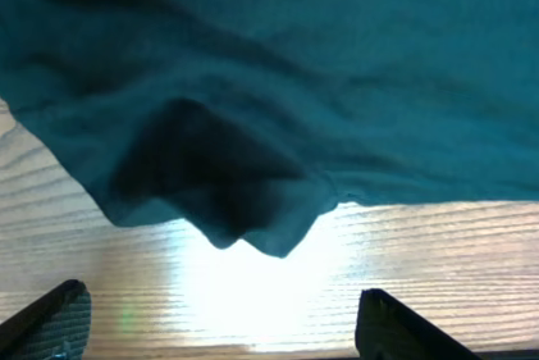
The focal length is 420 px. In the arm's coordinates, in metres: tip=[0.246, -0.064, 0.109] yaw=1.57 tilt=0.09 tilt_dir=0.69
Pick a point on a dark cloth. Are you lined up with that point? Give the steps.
Dark cloth: at (255, 72)
Spot straight below the gripper: (211, 103)
Gap right in the picture ≈ 0.020 m
Gap up in the picture ≈ 0.015 m
Picture right, in the arm's axes = (cos(yaw), sin(yaw)) = (cos(1.57), sin(1.57)) = (0.001, 1.000)
Picture up, in the arm's axes = (-sin(yaw), cos(yaw)) = (-1.000, 0.001)
Move = gap right × picture right + gap up × picture up = 0.020 × (0.001, 1.000) + 0.015 × (-1.000, 0.001) = (-0.015, 0.020) m
Target = tip + move = (0.246, -0.064) + (-0.015, 0.020) = (0.231, -0.044) m
Length of the move = √((-0.015)² + 0.020²) = 0.025 m
Lined up (within 0.02 m)? 0.025 ≥ 0.02, so no
